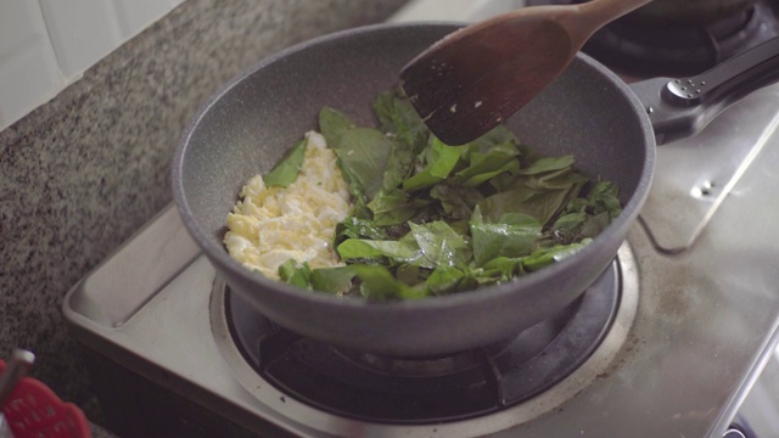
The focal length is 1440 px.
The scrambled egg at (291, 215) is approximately 7 cm in width.
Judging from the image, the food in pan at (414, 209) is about 21 cm long.
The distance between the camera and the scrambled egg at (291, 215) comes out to 78 cm.
